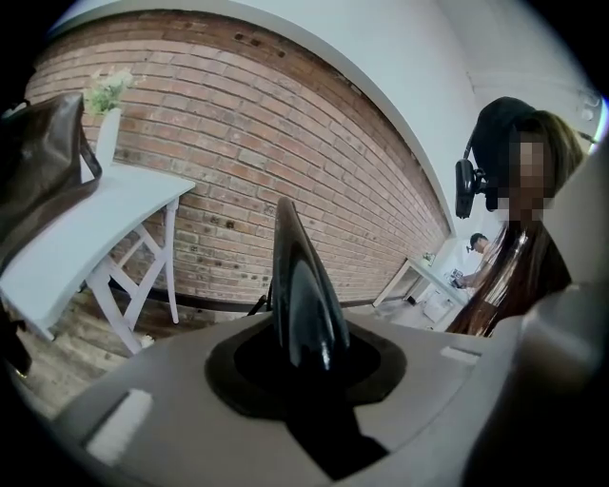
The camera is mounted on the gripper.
1. Of the point at (283,173) and the point at (326,238), which sits deeper in the scene?
the point at (326,238)
2. Of the point at (259,285) and the point at (292,131), which sits deeper in the scene?
the point at (259,285)
3. Of the point at (415,271) and the point at (383,135), which sits deeper in the scene?
the point at (415,271)
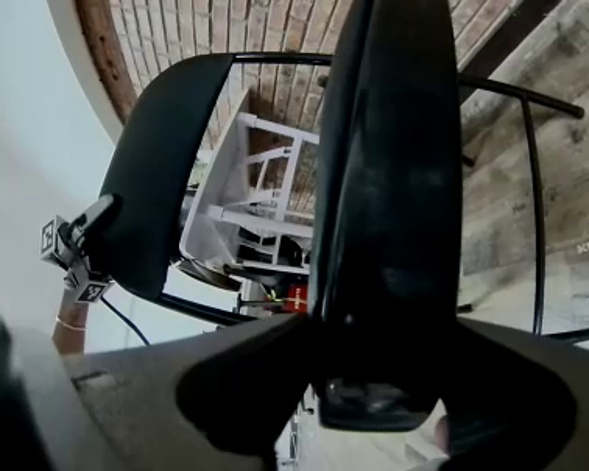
4. Of the point at (485,141) and the point at (502,258), which sits deeper in the scene?
the point at (485,141)
5. Of the point at (516,50) and the point at (550,36), which sits deeper in the scene?
the point at (516,50)
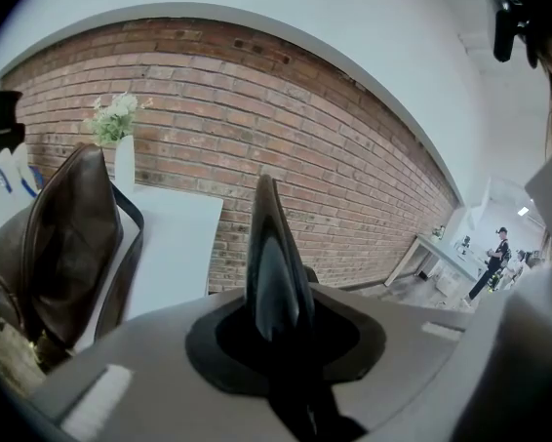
6. Of the point at (374,99) and the point at (363,278), which sits deeper in the scene?
the point at (363,278)
7. Of the point at (312,206) and the point at (320,99), which sits deeper in the scene?
the point at (312,206)
